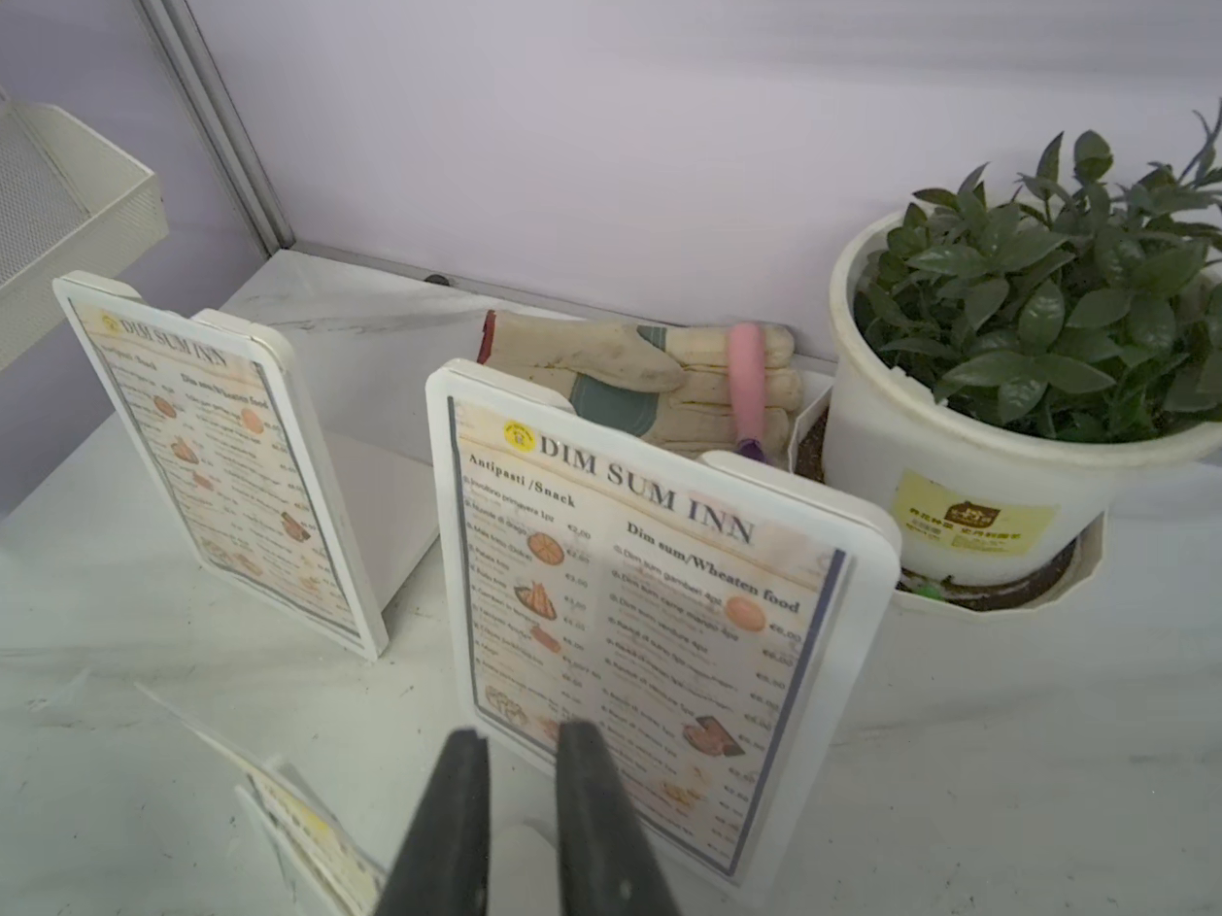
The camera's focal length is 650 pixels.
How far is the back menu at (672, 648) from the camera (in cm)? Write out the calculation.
Real size: about 16.5 cm
Opposite edges: (443, 557), (840, 716)
Size in the image = sqrt((840 - 443)^2 + (716 - 557)^2) = 428 px
Depth = focal length * real size / size in the image = 650 * 16.5 / 428 = 25.1 cm
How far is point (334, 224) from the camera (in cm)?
70.2
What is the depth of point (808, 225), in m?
0.45
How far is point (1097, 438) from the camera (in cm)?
27.0
